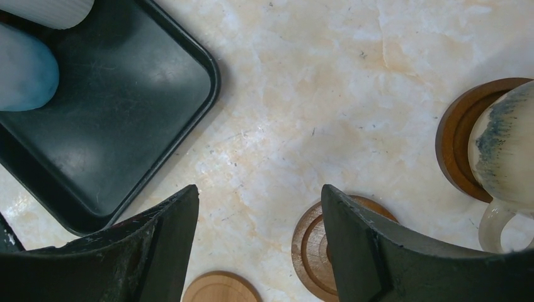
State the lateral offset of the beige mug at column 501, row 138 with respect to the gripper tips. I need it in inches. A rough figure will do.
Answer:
6 in to the right.
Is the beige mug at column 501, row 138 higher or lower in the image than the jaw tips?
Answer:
Higher.
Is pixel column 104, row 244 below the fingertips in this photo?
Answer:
Yes.
